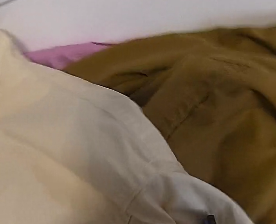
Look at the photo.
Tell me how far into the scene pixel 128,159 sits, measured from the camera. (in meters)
0.125
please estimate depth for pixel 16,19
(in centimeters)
26.5
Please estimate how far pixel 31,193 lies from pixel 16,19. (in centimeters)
22.7
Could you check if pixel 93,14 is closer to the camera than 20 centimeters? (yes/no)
no
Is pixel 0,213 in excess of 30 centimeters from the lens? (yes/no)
no
